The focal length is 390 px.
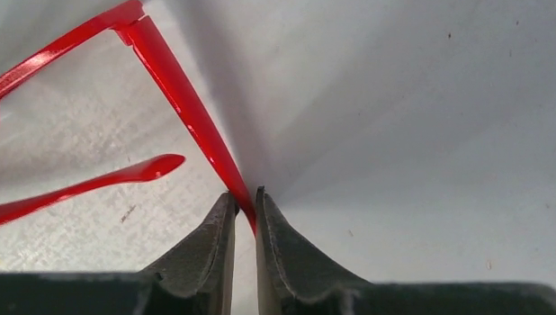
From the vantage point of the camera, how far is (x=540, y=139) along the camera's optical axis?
0.455 feet

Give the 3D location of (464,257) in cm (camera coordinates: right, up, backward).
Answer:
(7.3, -3.9, -15.7)

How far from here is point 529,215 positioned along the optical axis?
149mm

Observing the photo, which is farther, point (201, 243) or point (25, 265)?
point (25, 265)

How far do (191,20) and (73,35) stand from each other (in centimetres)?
4.2

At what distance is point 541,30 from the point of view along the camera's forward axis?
0.126 metres

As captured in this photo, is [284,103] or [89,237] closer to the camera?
[284,103]

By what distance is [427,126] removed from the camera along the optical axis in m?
0.139

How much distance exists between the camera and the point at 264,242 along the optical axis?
0.313ft

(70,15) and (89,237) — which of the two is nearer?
(70,15)

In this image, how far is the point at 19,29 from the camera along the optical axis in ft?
0.433

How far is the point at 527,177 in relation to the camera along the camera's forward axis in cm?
14.4

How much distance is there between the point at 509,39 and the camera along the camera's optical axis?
0.127 meters

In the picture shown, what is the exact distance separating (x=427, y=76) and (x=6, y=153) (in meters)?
0.164

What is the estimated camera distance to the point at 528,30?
12.6 centimetres

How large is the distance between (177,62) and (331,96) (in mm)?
55

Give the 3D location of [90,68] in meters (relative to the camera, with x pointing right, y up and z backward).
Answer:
(-0.069, 0.032, -0.136)

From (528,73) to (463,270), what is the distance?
0.078 meters

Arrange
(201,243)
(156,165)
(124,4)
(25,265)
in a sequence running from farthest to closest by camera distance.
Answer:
(25,265), (156,165), (124,4), (201,243)

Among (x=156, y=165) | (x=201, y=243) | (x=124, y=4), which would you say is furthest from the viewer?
(x=156, y=165)

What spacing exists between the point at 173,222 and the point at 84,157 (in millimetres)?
44

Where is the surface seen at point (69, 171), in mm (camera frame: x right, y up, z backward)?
(-85, -6, -152)

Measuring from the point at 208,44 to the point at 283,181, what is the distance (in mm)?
57
